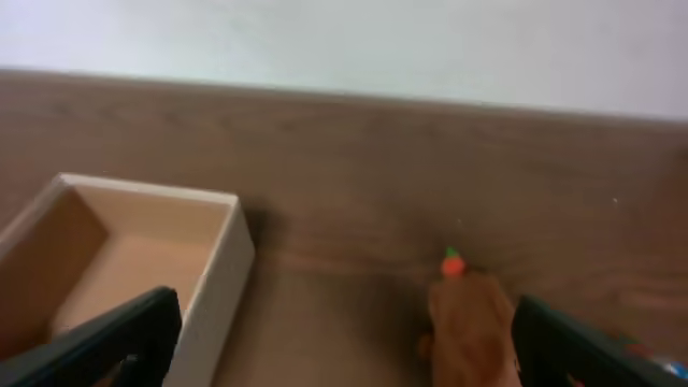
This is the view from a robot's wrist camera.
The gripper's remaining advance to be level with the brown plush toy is 12.4cm.
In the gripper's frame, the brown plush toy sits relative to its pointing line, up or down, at 15.1cm down.
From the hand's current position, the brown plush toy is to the right.
